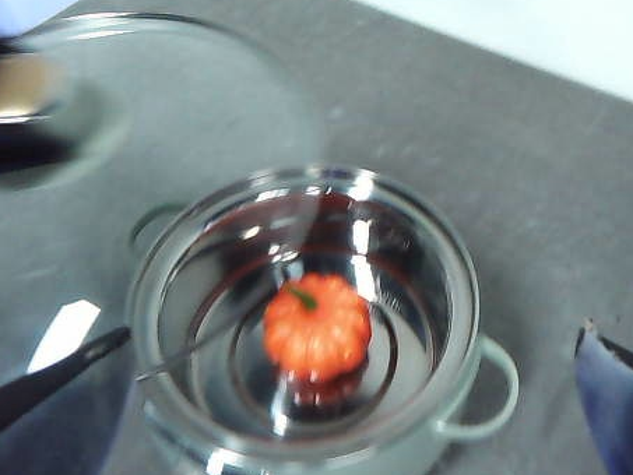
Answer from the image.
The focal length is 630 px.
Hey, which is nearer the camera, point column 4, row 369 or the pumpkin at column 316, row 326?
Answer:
the pumpkin at column 316, row 326
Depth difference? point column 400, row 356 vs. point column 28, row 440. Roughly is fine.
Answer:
40 cm
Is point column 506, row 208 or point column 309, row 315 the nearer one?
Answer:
point column 309, row 315
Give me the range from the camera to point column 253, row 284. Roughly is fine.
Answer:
54 cm
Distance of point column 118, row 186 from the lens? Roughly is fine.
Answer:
69 cm
